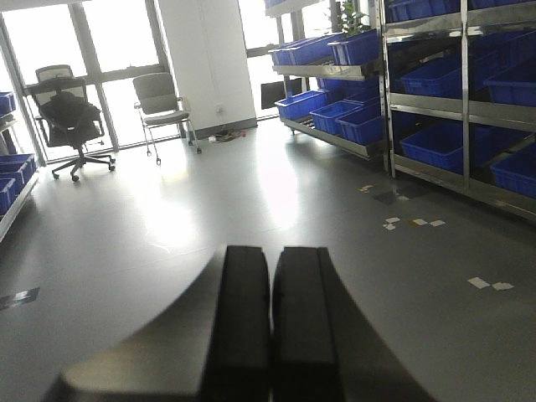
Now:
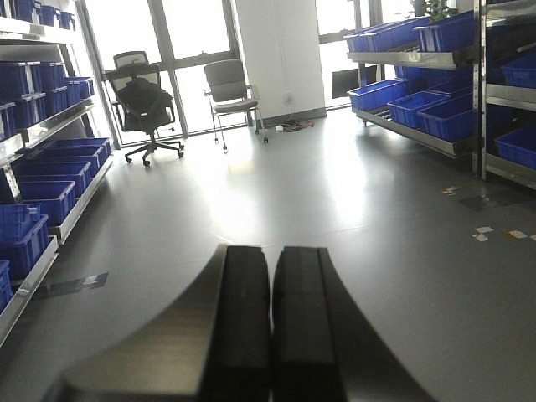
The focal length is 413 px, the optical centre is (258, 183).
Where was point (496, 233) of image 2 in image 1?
[402, 222]
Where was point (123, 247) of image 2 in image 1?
[54, 262]
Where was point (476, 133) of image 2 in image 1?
[384, 137]
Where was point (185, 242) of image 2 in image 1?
[120, 252]
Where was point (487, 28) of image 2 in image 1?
[387, 44]
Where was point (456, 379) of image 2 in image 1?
hidden
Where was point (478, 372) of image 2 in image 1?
[388, 338]
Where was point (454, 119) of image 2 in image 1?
[366, 124]
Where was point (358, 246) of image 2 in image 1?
[286, 242]
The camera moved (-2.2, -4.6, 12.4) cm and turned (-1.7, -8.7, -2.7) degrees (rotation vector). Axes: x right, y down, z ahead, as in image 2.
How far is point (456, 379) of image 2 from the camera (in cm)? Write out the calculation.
Match in image 1: hidden, so can't triangulate
Depth ~ 120.6 cm
